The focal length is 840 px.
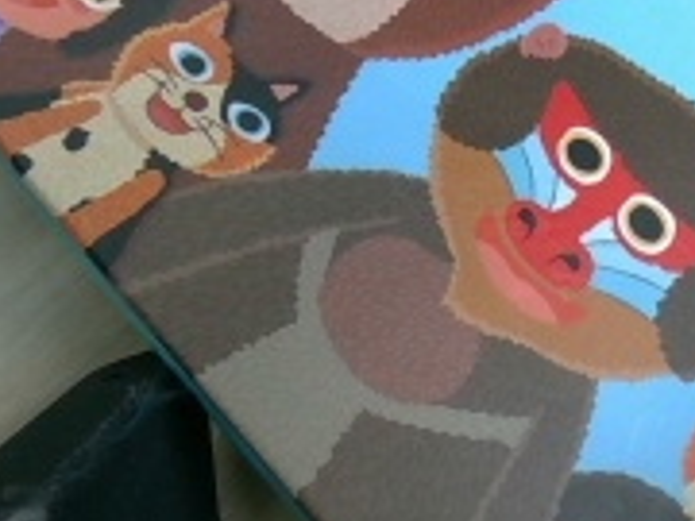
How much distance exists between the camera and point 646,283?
0.292ft

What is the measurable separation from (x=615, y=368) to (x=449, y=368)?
18 millimetres

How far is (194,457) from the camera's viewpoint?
0.088 metres

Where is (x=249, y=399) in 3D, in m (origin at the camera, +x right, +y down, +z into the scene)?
(-0.009, 0.013, 0.079)

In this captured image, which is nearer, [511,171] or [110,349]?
[511,171]

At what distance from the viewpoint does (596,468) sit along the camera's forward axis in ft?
0.266

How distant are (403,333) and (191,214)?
23 millimetres

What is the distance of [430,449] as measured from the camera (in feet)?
0.261

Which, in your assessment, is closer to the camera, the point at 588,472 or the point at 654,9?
the point at 588,472

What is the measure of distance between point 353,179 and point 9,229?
0.173 feet

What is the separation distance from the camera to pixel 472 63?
0.313 feet

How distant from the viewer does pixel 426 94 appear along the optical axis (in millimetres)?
93

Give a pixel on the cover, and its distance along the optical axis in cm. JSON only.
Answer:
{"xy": [600, 214], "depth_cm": 9.1}

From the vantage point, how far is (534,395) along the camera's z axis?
0.271ft

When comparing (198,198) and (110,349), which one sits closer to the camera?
(198,198)

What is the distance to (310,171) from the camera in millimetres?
88

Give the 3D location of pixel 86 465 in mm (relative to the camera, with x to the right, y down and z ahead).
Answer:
(-20, 16, 70)
